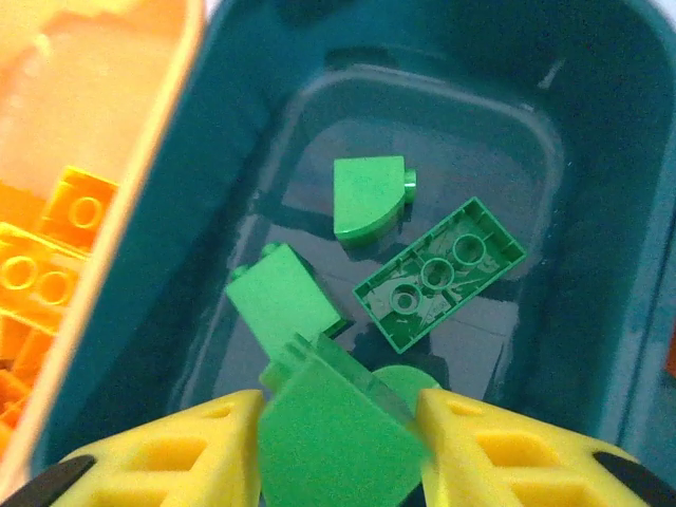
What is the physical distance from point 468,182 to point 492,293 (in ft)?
0.171

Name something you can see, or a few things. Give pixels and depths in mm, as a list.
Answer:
- green lego [334, 434]: 76 mm

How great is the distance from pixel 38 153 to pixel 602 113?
27.7 cm

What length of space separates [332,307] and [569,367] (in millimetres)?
83

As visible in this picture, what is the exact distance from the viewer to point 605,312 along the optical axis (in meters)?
0.126

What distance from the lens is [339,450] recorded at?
7.6 centimetres

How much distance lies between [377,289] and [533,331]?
0.066 meters

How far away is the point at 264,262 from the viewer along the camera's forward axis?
0.166m

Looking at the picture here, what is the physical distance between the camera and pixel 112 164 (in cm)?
22.1

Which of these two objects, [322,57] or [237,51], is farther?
[322,57]

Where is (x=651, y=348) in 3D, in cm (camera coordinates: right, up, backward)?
(8.6, -2.5, -11.2)

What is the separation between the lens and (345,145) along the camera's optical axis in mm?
205

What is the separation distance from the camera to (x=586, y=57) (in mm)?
150

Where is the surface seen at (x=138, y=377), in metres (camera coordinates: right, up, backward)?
(-0.079, -0.050, -0.167)

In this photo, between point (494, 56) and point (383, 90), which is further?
point (383, 90)

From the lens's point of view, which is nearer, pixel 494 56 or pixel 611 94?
pixel 611 94

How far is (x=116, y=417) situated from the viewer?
0.525 ft

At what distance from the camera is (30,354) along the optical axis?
0.579 feet
